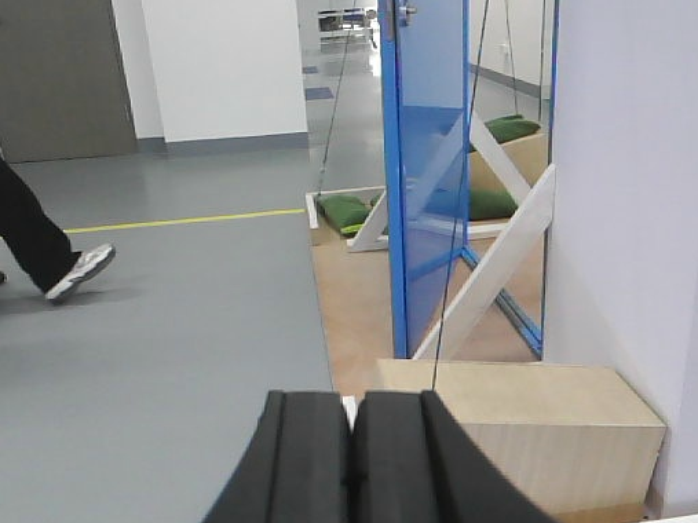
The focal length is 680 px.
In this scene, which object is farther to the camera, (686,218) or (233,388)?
(233,388)

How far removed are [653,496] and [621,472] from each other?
0.097 meters

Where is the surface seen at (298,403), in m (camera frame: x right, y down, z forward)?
(-0.008, 0.024, 0.114)

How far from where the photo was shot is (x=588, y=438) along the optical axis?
1209 mm

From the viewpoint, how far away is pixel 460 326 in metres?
1.757

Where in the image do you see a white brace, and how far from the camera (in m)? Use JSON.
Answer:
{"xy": [496, 277], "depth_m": 1.717}

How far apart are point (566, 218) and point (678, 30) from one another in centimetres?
57.1

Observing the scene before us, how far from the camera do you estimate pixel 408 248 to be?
5.875 feet

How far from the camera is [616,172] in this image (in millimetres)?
1333

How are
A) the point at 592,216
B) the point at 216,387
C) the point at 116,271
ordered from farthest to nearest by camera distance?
the point at 116,271 → the point at 216,387 → the point at 592,216

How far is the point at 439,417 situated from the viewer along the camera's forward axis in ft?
0.368

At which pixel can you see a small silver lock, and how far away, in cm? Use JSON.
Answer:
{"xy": [405, 11], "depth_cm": 165.2}

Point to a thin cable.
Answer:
(453, 220)

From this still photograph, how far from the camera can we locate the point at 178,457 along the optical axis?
166.4cm

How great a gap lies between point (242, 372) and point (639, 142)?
1264 millimetres

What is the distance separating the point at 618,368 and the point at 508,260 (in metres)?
0.404

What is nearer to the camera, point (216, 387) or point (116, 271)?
point (216, 387)

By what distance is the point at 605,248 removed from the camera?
4.629ft

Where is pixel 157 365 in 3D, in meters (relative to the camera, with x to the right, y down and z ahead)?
(-0.584, 0.318, 2.098)

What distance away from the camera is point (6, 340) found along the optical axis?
7.661 ft

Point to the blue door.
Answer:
(427, 160)

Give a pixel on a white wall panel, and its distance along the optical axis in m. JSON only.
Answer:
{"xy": [647, 201], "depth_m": 1.224}

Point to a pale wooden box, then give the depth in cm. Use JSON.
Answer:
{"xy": [530, 428], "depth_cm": 119.0}
